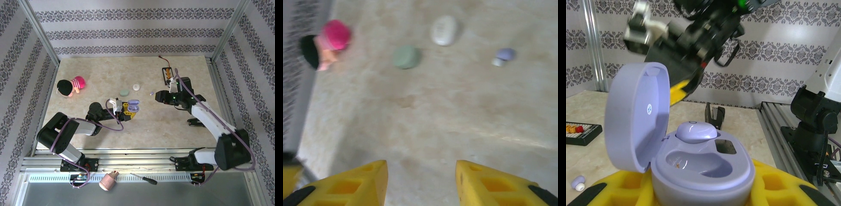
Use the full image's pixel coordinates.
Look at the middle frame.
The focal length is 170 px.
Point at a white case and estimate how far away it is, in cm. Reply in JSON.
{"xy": [444, 30], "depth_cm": 27.5}
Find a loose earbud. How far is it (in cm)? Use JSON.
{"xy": [503, 56], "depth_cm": 21.8}
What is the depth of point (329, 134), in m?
0.508
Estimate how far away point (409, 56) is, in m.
0.310
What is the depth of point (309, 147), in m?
0.582
